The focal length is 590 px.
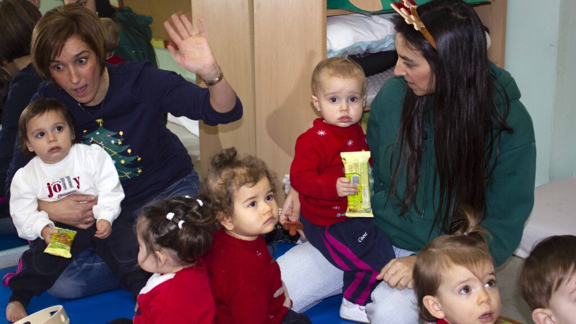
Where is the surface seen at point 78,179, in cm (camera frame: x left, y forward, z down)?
(79, 221, 7)

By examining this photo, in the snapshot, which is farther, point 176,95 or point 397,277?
point 176,95

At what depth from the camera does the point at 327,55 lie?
8.39 feet

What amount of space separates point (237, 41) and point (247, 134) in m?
0.48

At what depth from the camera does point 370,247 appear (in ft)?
6.69

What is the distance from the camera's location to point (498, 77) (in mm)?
1792

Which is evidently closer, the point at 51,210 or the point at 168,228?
the point at 168,228

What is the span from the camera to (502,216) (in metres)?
1.85

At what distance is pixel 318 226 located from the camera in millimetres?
2121

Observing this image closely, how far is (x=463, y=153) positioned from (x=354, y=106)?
42cm

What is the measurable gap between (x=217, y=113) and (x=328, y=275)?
73 centimetres

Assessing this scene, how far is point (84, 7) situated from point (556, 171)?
261 cm

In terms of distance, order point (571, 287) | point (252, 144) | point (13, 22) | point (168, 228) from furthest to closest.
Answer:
1. point (252, 144)
2. point (13, 22)
3. point (168, 228)
4. point (571, 287)

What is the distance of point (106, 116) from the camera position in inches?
88.2

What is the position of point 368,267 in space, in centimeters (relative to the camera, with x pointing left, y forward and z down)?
(-28, 203, 37)

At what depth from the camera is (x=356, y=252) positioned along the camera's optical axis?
2.03m

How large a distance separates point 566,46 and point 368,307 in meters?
1.95

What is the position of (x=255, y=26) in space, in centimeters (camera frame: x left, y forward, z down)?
(15, 280, -65)

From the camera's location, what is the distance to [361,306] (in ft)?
6.88

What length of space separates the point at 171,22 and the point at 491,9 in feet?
5.85

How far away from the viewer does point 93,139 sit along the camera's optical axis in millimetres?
2240

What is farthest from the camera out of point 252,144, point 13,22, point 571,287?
point 252,144

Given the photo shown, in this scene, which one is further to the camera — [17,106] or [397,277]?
[17,106]
